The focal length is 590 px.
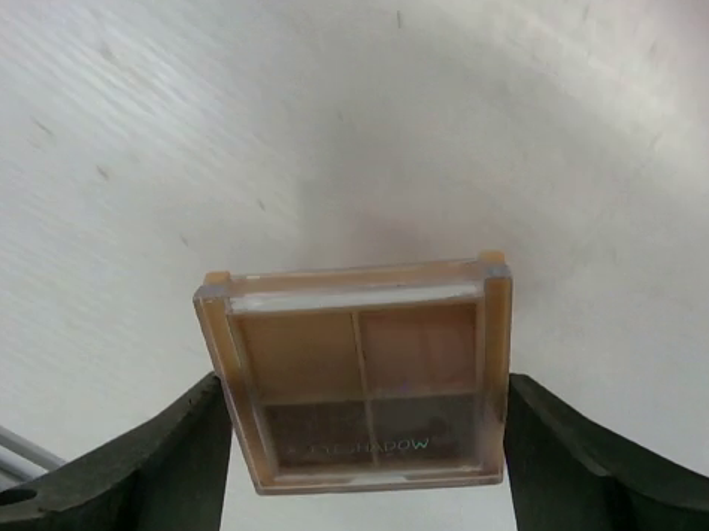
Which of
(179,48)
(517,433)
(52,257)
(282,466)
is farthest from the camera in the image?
(52,257)

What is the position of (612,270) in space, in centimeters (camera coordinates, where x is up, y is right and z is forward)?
(-0.2, 7.8, 17.5)

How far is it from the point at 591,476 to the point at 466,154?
0.109 m

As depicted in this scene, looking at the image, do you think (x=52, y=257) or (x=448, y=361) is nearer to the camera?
(x=448, y=361)

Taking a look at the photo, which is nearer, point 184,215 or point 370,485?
point 370,485

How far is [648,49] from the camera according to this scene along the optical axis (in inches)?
6.11

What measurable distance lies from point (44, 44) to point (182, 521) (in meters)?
0.145

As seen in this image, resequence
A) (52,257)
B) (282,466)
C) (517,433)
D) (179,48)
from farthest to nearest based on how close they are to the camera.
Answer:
1. (52,257)
2. (179,48)
3. (282,466)
4. (517,433)

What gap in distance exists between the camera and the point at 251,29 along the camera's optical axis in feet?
0.546

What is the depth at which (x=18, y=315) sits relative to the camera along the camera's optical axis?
8.12 inches

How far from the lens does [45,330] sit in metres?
0.207

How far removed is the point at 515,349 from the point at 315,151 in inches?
3.49

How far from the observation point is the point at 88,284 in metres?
0.199

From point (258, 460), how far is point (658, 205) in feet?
0.435

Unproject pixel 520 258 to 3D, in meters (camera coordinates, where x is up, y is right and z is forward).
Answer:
(0.002, 0.051, 0.178)

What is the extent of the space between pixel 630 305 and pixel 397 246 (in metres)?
0.074

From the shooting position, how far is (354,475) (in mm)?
149

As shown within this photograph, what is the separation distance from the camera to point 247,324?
0.423ft

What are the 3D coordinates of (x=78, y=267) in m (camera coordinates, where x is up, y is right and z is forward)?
(-0.001, -0.092, 0.197)

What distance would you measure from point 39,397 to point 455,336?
16.8 centimetres

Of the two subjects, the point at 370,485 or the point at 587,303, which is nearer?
the point at 370,485

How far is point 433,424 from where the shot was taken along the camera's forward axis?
0.462 ft

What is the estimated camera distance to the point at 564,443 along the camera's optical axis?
9.2 centimetres
